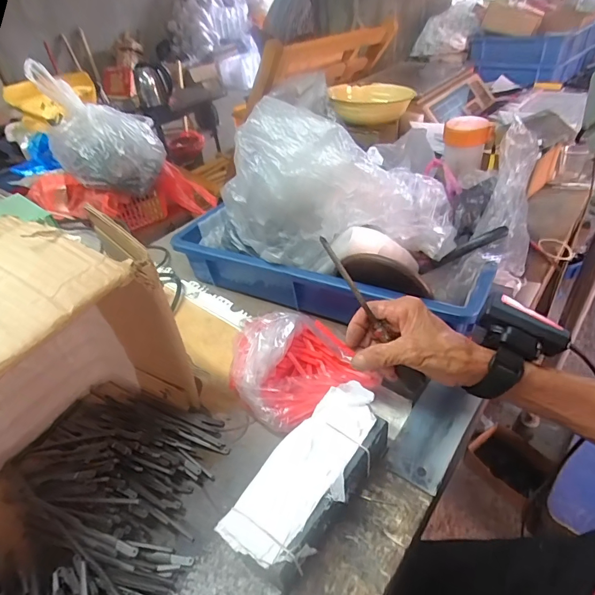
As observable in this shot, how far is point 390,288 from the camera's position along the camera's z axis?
0.449m

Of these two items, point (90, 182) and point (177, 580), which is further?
point (90, 182)

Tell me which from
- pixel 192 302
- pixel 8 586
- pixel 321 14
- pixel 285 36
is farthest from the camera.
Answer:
pixel 285 36

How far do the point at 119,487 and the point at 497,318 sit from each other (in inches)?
14.14

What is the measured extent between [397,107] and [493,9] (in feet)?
2.306

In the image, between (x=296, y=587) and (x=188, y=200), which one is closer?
(x=296, y=587)

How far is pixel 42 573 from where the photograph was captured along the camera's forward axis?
12.34 inches

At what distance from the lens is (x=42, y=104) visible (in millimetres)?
995

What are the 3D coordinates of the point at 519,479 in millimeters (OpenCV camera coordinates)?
(548, 448, 1013)

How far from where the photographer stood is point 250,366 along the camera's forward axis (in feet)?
1.376

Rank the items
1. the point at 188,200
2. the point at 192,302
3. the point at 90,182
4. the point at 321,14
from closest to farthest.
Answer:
the point at 192,302 → the point at 90,182 → the point at 188,200 → the point at 321,14

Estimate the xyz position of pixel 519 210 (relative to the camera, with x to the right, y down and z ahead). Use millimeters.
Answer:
(262, -103, 485)

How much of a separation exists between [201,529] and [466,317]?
0.313 metres

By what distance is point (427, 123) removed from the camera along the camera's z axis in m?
0.939

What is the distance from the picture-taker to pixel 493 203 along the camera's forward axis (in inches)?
21.35

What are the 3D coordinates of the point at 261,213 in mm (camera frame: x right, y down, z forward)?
(-43, -102, 498)

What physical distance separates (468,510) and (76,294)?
0.977m

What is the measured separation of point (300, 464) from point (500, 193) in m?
0.430

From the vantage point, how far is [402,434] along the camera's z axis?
0.394 metres

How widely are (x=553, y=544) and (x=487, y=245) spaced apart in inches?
12.89

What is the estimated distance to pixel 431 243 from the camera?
496 millimetres

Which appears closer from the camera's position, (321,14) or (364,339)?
(364,339)

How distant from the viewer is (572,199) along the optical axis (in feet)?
2.317
